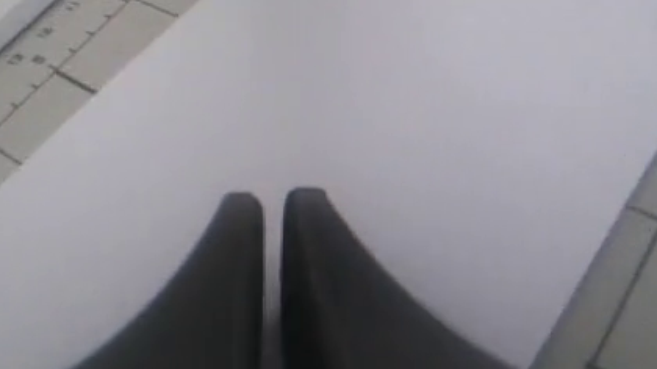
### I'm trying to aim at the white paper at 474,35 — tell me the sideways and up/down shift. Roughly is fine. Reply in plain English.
41 mm right and 22 mm up, then it's aligned.

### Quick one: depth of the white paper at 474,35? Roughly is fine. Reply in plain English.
Approximately 164 mm.

